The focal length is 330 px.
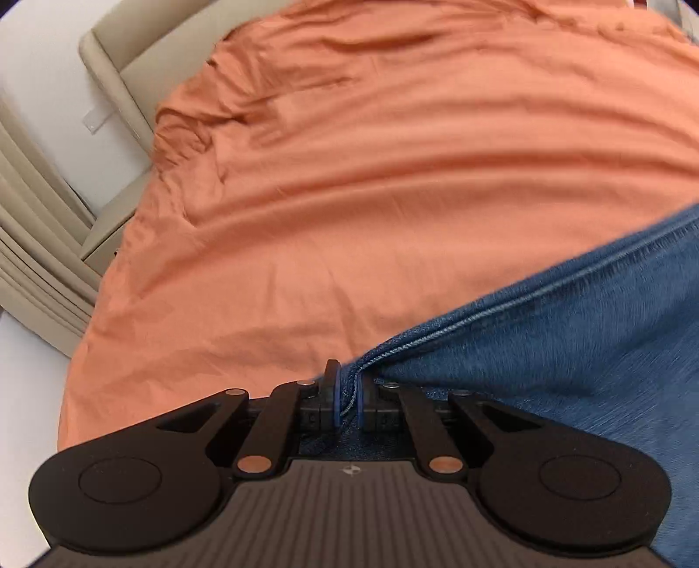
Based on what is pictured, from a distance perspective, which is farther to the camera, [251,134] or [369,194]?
[251,134]

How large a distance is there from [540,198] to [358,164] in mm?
176

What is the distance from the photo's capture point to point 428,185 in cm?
26.6

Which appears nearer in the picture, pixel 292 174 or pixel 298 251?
pixel 298 251

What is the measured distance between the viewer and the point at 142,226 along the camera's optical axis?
1.639 ft

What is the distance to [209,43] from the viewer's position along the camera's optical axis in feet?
2.314

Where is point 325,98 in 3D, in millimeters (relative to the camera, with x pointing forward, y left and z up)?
(466, 37, 311)

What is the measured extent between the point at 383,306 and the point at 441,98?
11.93 inches

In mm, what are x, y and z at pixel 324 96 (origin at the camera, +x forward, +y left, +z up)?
(473, 40, 322)

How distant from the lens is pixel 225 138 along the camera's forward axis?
0.528 metres

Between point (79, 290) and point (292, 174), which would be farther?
point (79, 290)

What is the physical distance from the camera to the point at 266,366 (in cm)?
23.4

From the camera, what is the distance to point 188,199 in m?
0.460

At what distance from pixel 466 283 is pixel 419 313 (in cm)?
3.9

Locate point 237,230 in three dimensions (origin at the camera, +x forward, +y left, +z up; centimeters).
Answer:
(32.1, 11.4, 6.2)

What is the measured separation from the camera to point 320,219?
11.44 inches

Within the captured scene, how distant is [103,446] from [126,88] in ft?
3.958

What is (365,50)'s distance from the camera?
537mm

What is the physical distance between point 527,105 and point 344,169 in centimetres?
23.5

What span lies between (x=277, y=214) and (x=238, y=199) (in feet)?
0.243

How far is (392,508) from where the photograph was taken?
1.92 inches

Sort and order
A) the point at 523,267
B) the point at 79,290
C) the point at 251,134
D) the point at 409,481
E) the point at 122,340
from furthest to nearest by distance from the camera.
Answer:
1. the point at 79,290
2. the point at 251,134
3. the point at 122,340
4. the point at 523,267
5. the point at 409,481

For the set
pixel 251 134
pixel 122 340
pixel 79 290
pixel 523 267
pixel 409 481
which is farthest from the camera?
pixel 79 290
